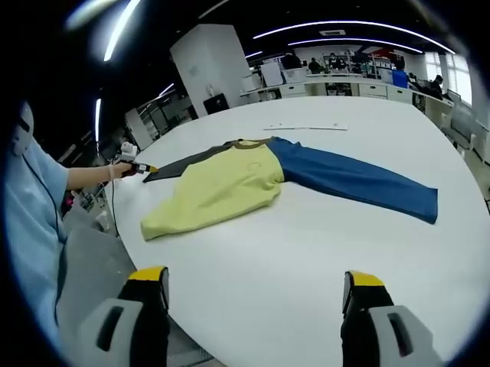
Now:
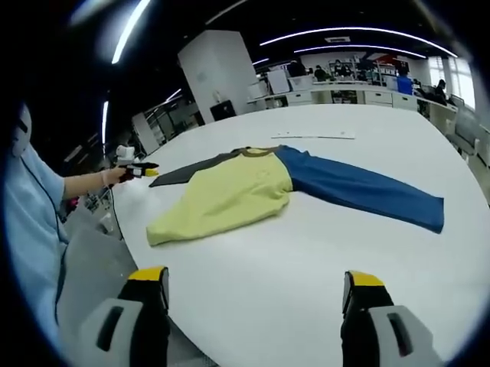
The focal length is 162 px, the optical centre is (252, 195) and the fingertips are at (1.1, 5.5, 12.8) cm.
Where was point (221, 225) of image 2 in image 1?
[215, 217]
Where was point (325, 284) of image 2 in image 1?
[322, 278]
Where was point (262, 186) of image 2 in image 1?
[253, 178]
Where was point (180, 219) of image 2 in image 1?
[173, 212]
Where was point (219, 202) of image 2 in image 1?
[211, 194]
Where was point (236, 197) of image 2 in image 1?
[228, 189]
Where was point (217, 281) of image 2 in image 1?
[212, 273]
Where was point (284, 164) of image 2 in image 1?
[276, 156]
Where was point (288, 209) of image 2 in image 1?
[279, 200]
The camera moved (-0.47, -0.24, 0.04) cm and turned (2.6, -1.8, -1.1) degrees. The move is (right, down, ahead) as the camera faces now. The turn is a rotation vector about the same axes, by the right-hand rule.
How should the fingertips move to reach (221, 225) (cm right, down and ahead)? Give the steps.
Same point in image 1: (215, 217)
Lens distortion: small
With the camera's turn undone = (215, 217) rotated by (-2.6, 1.8, 1.1) degrees = (220, 224)
Disparity in x = 220 - 221 = -1 px, too small to triangulate
Depth ≈ 26.3 cm
Right of the camera ≈ -5.2 cm
Down from the camera ≈ 4.9 cm
Offset = (right, down, depth) - fingertips = (-5.2, 4.9, 26.3) - (1.1, 5.5, 12.8) = (-6.3, -0.6, 13.5) cm
Between the fingers? no
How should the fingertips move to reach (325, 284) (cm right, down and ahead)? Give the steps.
Same point in image 1: (322, 278)
Lens distortion: too large to triangulate
Depth ≈ 14.5 cm
Right of the camera ≈ 7.9 cm
Down from the camera ≈ 9.6 cm
Offset = (right, down, depth) - fingertips = (7.9, 9.6, 14.5) - (1.1, 5.5, 12.8) = (6.8, 4.1, 1.7) cm
Between the fingers? no
